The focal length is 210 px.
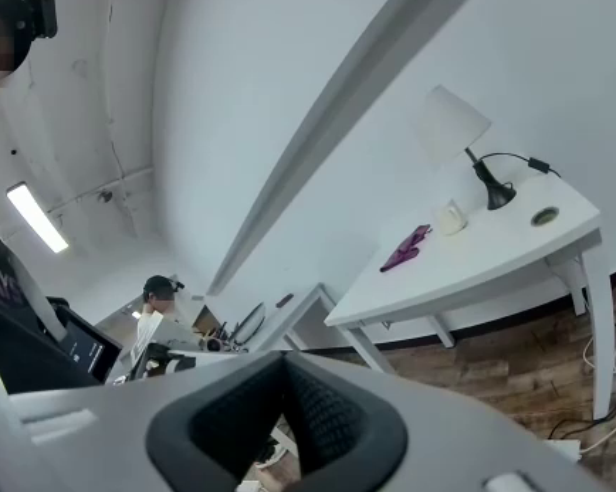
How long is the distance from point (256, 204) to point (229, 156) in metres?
0.377

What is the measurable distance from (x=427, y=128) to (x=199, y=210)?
1.996 m

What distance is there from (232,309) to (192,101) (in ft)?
9.539

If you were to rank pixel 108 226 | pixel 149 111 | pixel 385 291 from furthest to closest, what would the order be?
pixel 108 226 > pixel 149 111 > pixel 385 291

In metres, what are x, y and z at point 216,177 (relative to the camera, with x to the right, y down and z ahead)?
(-0.693, -0.527, 1.505)

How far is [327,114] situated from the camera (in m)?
0.967

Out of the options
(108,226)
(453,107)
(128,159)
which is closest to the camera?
(453,107)

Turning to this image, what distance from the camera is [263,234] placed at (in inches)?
68.75

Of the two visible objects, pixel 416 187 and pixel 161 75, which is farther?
pixel 161 75

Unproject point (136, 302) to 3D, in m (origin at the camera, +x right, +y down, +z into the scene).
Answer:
(-2.751, 0.927, 2.776)

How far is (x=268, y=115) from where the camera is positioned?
985 mm

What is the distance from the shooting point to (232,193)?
147.7 cm

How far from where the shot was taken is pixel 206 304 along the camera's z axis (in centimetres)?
356.9

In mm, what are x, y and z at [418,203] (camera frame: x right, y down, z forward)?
(504, -194, 927)

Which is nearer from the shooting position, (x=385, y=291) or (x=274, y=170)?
(x=385, y=291)

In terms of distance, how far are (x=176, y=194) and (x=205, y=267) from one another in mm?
978

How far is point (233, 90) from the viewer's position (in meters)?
1.025

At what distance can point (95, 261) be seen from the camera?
98.25 inches

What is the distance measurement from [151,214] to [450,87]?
383.0 cm

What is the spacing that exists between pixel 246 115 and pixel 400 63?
0.819m

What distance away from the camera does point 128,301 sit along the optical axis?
102.60 inches

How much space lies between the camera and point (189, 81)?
1.169 meters

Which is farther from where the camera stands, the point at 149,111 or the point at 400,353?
the point at 149,111
